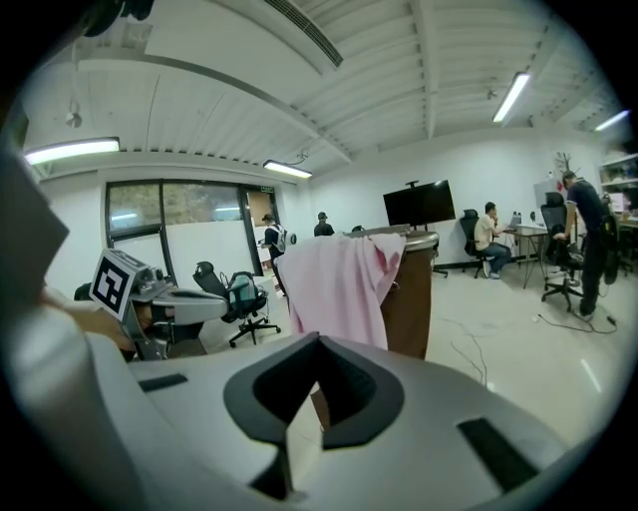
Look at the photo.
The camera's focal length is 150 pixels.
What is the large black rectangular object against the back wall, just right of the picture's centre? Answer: A screen
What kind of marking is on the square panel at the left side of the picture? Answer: A black and white square marker pattern
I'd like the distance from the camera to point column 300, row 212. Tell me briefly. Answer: Its depth is about 4.12 meters.
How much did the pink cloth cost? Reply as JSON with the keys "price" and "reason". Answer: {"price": null, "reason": "The photo doesn't show what the cloth cost."}
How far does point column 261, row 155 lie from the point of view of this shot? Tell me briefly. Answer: 2.58 meters or so.
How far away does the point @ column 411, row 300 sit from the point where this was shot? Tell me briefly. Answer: Estimated at 0.30 meters.
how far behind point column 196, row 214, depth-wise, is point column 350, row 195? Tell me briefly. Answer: It's 1.09 meters deeper.
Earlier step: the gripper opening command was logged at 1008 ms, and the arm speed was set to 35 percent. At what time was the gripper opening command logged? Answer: 1008 ms
